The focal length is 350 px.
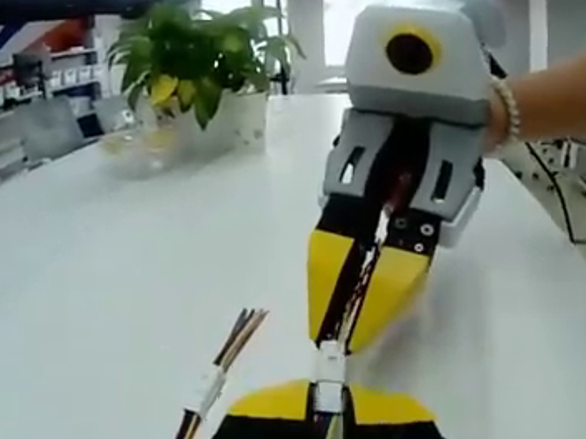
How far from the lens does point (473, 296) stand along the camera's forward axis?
0.231 m

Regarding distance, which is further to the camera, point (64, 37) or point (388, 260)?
point (64, 37)

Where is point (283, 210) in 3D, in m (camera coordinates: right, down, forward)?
(-0.011, -0.010, 0.401)

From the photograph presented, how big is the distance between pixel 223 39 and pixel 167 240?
39.5cm

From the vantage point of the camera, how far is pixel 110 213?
1.456 feet

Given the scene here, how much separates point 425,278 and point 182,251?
25.2 centimetres

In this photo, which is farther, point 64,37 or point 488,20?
point 64,37

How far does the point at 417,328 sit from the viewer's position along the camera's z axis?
0.211m

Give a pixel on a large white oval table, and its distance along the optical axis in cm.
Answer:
[55, 290], 27.9 cm

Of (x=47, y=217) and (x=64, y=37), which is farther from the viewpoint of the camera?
(x=64, y=37)

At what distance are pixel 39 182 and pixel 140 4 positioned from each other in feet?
20.210

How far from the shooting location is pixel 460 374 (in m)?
0.169

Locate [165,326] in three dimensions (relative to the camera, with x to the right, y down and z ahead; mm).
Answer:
(-93, 76, 233)

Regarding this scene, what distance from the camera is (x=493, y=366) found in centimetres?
16.9

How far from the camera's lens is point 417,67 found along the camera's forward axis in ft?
0.489

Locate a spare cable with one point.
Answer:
(212, 384)

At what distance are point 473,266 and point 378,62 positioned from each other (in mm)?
194

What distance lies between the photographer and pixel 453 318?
213 mm

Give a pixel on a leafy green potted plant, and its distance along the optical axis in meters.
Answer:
(195, 57), 0.555 meters

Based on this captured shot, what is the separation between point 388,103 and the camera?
0.177m
